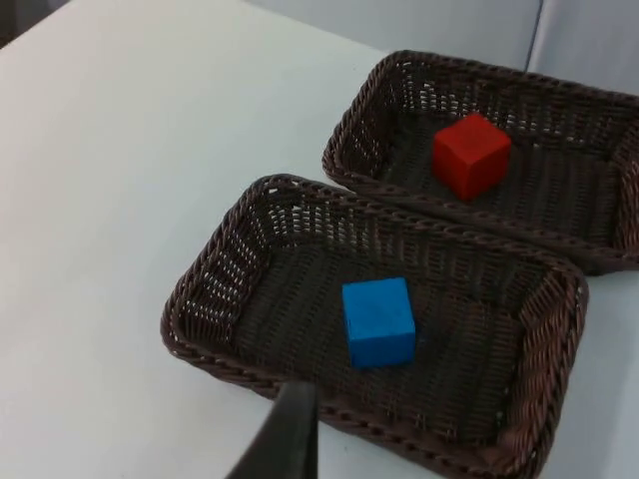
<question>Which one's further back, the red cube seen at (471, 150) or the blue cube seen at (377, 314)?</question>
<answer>red cube</answer>
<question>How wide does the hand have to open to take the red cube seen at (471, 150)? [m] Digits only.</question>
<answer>0.073</answer>
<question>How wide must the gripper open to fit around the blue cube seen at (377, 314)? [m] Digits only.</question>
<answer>0.050</answer>
